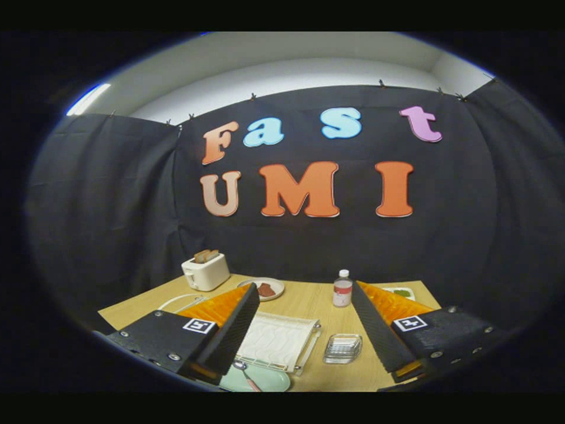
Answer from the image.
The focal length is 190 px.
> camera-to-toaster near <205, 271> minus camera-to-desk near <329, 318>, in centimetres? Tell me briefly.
The toaster near <205, 271> is 17.4 centimetres farther back.
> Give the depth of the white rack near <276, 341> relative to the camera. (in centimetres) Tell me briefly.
Depth: 41.4 centimetres.
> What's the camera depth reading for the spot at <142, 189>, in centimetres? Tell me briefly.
95.8 centimetres, roughly.
